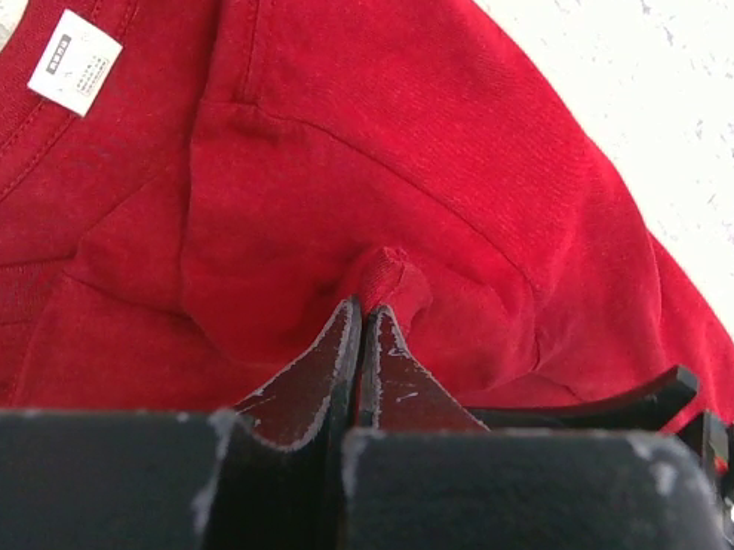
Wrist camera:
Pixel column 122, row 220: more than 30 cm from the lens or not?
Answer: No
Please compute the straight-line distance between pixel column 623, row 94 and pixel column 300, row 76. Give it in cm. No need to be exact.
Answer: 20 cm
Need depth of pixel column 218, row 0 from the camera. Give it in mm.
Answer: 192 mm
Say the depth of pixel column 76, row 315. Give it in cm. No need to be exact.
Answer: 19 cm
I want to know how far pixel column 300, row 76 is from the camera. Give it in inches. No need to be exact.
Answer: 8 in
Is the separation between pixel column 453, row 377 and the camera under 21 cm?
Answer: No
